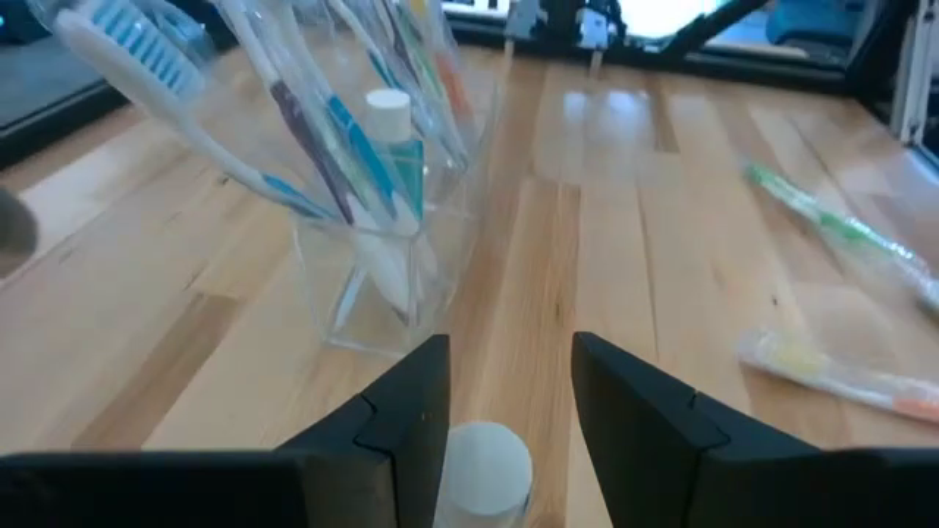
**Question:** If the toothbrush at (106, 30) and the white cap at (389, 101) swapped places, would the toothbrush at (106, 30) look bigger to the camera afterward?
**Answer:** no

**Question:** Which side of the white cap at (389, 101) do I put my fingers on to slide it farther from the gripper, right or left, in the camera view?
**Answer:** right

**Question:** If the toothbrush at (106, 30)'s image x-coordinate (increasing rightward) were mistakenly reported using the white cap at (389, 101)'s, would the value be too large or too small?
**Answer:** too large

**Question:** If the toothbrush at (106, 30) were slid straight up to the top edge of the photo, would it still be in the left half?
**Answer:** yes

